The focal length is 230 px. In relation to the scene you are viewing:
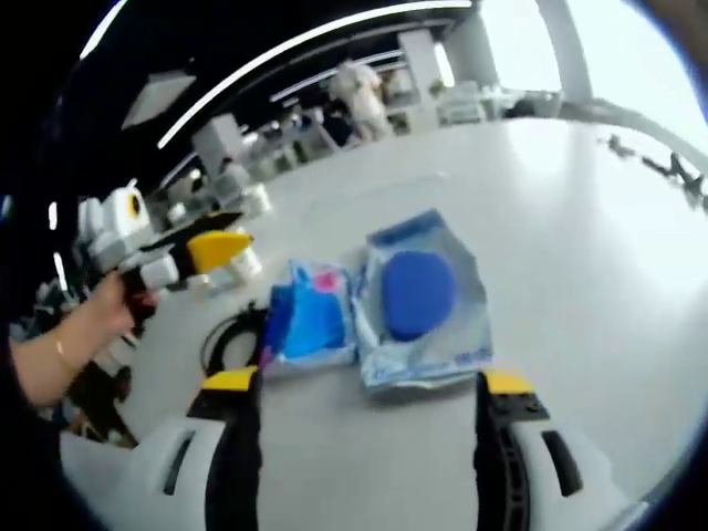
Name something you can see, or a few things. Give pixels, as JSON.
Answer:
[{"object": "black cable coil", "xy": [227, 337]}, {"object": "pale bench", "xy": [575, 256]}]

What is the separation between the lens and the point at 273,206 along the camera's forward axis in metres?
0.665

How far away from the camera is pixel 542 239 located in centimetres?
22.4

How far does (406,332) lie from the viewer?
19.1 cm

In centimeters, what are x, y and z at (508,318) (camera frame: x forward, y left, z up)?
(17.6, -12.7, -4.2)

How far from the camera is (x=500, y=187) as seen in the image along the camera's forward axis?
0.337m

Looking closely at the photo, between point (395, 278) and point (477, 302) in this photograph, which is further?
point (395, 278)

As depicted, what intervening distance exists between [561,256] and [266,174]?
354.3 cm

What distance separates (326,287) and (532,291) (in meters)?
0.227

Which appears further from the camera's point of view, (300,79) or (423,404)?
(300,79)

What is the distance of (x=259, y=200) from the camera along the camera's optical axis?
625 millimetres

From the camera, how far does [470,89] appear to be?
2089mm

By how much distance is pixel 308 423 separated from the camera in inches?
6.46

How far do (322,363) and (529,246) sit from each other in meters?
0.256

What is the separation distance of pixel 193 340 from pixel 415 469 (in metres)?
0.368

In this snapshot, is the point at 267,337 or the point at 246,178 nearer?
the point at 267,337

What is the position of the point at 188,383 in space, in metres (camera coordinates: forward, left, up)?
(0.232, 0.245, -0.158)

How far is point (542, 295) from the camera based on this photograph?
0.576 ft
